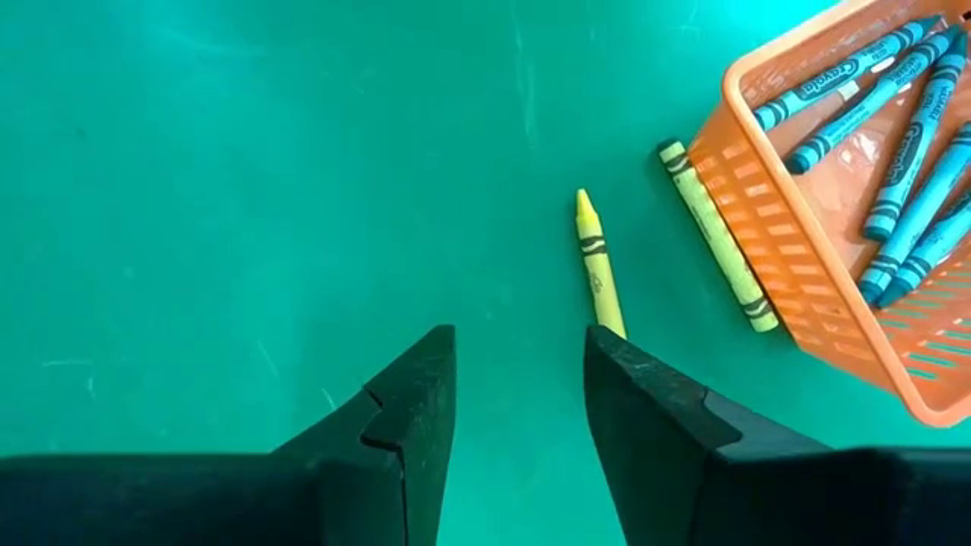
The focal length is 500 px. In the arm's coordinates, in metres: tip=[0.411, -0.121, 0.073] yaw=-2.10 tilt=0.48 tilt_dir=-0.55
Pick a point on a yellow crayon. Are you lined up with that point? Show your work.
Yellow crayon: at (587, 220)
Spot straight below the gripper: (508, 345)
Error right in the picture ≈ 0.028 m
Error up in the picture ≈ 0.044 m
Picture right, in the arm's axes = (cos(yaw), sin(yaw)) = (cos(-2.10), sin(-2.10)) = (-0.505, -0.863)
Picture up, in the arm's axes = (-sin(yaw), cos(yaw)) = (0.863, -0.505)
Move = error right × picture right + error up × picture up = 0.028 × (-0.505, -0.863) + 0.044 × (0.863, -0.505) = (0.024, -0.046) m
Target = tip + move = (0.411, -0.121) + (0.024, -0.046) = (0.435, -0.167) m
Distance to move = √(0.024² + (-0.046)²) = 0.052 m
Lined up (within 0.02 m)? 0.052 ≥ 0.02, so no
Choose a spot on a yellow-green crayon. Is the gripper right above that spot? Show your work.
Yellow-green crayon: at (730, 258)
Spot straight below the gripper: (508, 345)
Error right in the picture ≈ 0.081 m
Error up in the picture ≈ 0.031 m
Picture right, in the arm's axes = (cos(yaw), sin(yaw)) = (cos(-2.10), sin(-2.10)) = (-0.505, -0.863)
Picture up, in the arm's axes = (-sin(yaw), cos(yaw)) = (0.863, -0.505)
Move = error right × picture right + error up × picture up = 0.081 × (-0.505, -0.863) + 0.031 × (0.863, -0.505) = (-0.014, -0.086) m
Target = tip + move = (0.411, -0.121) + (-0.014, -0.086) = (0.397, -0.207) m
Distance to move = √((-0.014)² + (-0.086)²) = 0.087 m
Lined up (within 0.02 m)? 0.087 ≥ 0.02, so no
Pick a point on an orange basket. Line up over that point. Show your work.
Orange basket: at (794, 214)
Spot straight below the gripper: (508, 345)
Error right in the picture ≈ 0.073 m
Error up in the picture ≈ 0.035 m
Picture right, in the arm's axes = (cos(yaw), sin(yaw)) = (cos(-2.10), sin(-2.10)) = (-0.505, -0.863)
Picture up, in the arm's axes = (-sin(yaw), cos(yaw)) = (0.863, -0.505)
Move = error right × picture right + error up × picture up = 0.073 × (-0.505, -0.863) + 0.035 × (0.863, -0.505) = (-0.007, -0.081) m
Target = tip + move = (0.411, -0.121) + (-0.007, -0.081) = (0.404, -0.202) m
Distance to move = √((-0.007)² + (-0.081)²) = 0.081 m
Lined up to begin with (within 0.02 m)? 0.081 ≥ 0.02, so no
